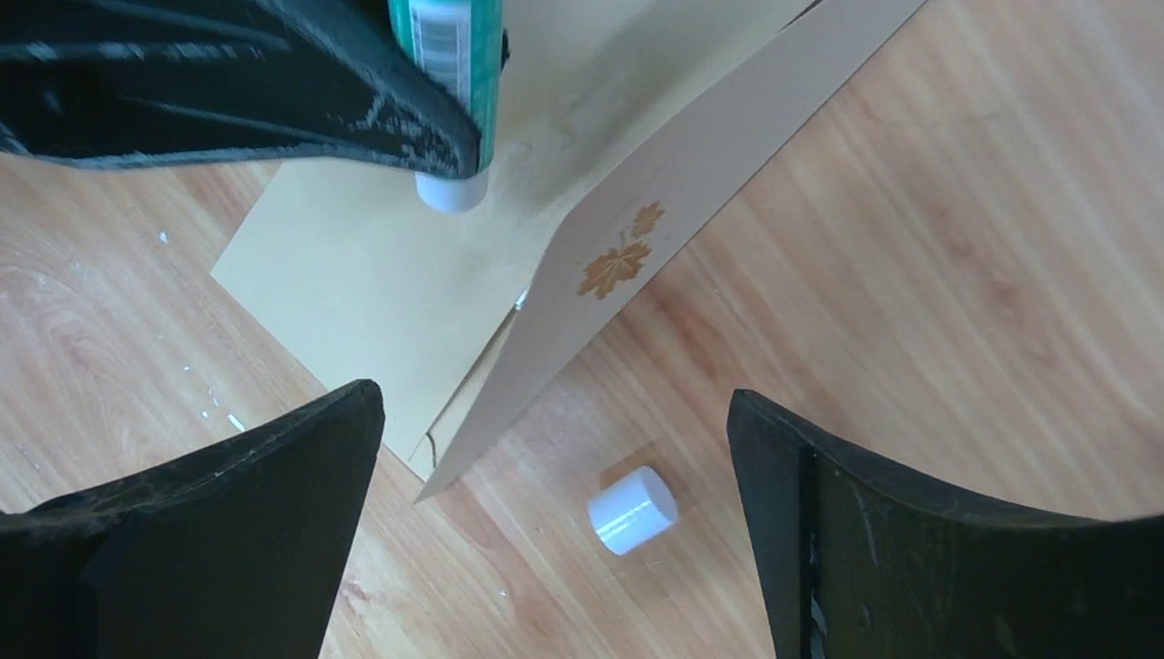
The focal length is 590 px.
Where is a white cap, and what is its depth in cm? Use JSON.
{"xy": [632, 507], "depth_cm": 17.5}
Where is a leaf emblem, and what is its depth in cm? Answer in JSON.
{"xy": [617, 267], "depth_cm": 16.0}
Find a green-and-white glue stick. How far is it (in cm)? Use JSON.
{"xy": [446, 28], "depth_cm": 9.4}
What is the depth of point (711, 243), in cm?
17.1
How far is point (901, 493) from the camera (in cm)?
7.7
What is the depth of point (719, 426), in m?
0.183
